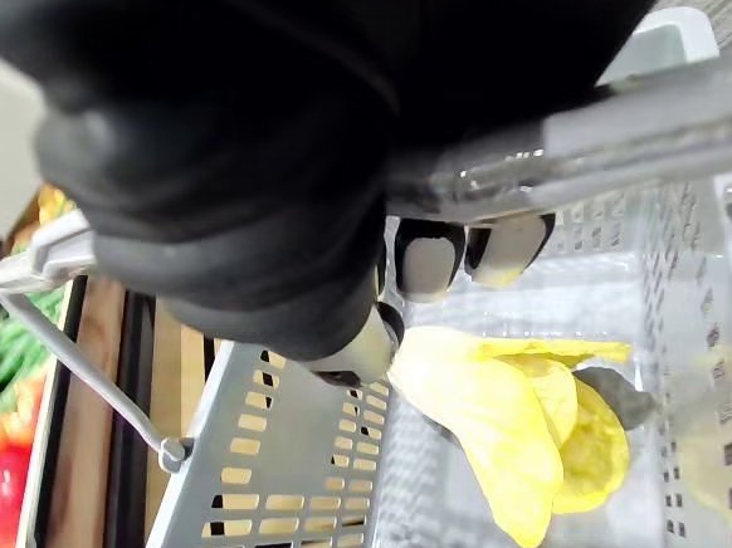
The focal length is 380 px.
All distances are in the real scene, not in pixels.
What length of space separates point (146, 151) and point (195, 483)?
192mm

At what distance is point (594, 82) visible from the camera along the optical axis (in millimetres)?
58

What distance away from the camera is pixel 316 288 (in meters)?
0.062

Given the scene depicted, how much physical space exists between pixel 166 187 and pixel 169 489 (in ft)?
0.628

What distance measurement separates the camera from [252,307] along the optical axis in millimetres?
60

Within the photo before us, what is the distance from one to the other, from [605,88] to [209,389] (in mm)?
205

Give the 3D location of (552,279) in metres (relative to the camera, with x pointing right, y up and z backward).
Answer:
(0.150, -0.005, -0.312)

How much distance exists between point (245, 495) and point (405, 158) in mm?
212

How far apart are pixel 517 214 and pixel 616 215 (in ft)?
0.841

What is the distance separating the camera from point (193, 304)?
0.195 ft

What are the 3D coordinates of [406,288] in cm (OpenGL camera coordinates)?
(1.2, -0.4, -11.3)

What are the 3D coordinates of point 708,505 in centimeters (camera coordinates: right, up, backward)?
(12.8, -8.7, -14.1)

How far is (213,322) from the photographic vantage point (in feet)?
0.207

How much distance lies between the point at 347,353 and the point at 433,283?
3.5 cm

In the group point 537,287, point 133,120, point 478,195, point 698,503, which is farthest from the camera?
point 537,287

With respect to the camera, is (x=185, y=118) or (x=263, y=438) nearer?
(x=185, y=118)

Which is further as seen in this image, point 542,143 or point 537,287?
point 537,287

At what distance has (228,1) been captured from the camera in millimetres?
38

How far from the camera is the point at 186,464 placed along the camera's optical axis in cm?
18.1

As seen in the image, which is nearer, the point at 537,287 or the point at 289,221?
the point at 289,221

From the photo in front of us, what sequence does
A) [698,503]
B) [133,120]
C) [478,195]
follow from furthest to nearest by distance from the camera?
1. [698,503]
2. [478,195]
3. [133,120]

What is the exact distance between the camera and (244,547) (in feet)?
0.658

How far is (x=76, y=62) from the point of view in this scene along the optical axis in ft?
0.121
